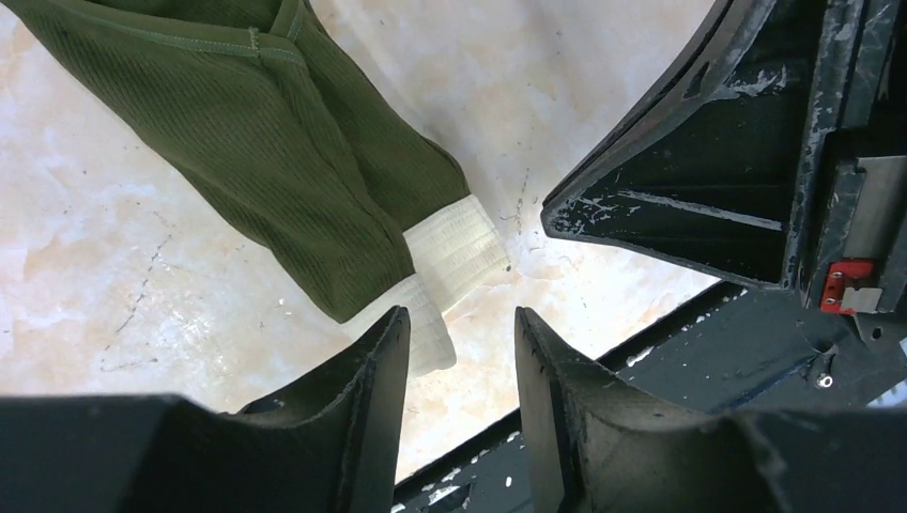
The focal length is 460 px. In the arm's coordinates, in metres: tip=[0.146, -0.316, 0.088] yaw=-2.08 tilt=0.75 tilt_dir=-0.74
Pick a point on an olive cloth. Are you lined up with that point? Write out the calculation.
Olive cloth: pixel (225, 75)
Spot straight below the gripper: (439, 289)
Gap right in the image: about -0.076 m
Gap up in the image: about 0.081 m
Image right, in the arm's axes = (cos(yaw), sin(yaw)) = (cos(-2.08), sin(-2.08)) = (-0.487, -0.873)
Image up, in the arm's axes = (-sin(yaw), cos(yaw)) = (0.873, -0.487)
Move = gap right * image right + gap up * image up = -0.076 * (-0.487, -0.873) + 0.081 * (0.873, -0.487) = (0.108, 0.027) m
Goal = tip + move = (0.146, -0.316) + (0.108, 0.027) = (0.254, -0.289) m
Length of the move = sqrt(0.108^2 + 0.027^2) = 0.111 m
Lined up (within 0.02 m)? 0.111 >= 0.02, so no
